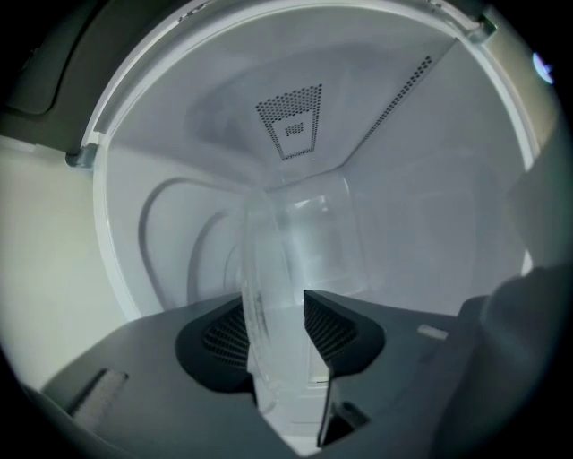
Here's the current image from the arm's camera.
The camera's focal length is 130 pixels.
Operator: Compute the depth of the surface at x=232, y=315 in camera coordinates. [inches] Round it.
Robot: 3 in, roughly.
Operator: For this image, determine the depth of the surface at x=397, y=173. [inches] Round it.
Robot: Depth: 5 in.
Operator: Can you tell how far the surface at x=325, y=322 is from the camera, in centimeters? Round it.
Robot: About 7 cm from the camera.
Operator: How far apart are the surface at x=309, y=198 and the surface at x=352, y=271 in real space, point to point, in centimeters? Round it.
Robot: About 18 cm, straight-line.
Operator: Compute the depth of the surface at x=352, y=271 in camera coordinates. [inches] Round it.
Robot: Maybe 10 in.
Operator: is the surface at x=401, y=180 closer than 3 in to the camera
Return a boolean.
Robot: false
